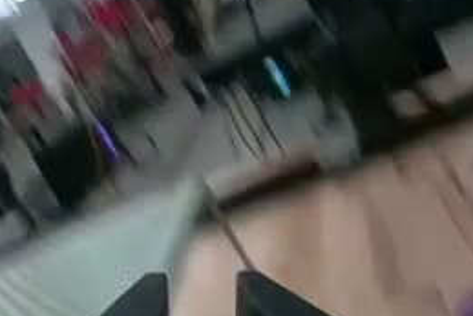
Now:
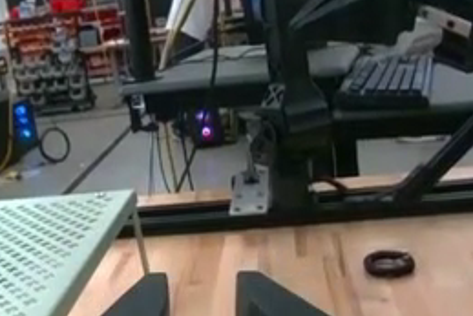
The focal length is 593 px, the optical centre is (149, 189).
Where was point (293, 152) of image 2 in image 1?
[366, 80]
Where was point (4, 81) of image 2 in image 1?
[76, 107]
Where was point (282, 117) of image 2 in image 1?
[342, 49]
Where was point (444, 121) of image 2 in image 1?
out of view
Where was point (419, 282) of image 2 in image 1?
out of view
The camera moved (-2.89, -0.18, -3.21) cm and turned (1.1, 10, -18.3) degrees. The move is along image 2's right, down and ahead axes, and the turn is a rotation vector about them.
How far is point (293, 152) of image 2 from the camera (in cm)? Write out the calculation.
Match in image 1: (366, 80)
Lens distortion: small
Without the rotation = (366, 80) rotated by (-1.1, -10, 18.3) degrees = (276, 151)
Disparity in x = 276 - 293 = -17 px
Pixels from centre = 276 - 149 = 127 px
Depth = (focal length * move right - pixels from centre * move ahead) / disparity = (593 * (-2.89) - 127 * (-3.21)) / (-17) = (-1713.77 - (-407.67)) / (-17) = -1306.1 / (-17) = 76.8 cm
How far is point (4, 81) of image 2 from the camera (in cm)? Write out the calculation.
Match in image 1: (76, 107)
Lens distortion: small
Without the rotation = (76, 107) rotated by (-1.1, -10, 18.3) degrees = (-1, 80)
Disparity in x = -1 - 4 = -5 px, too small to triangulate
Depth by eye: about 522.8 cm
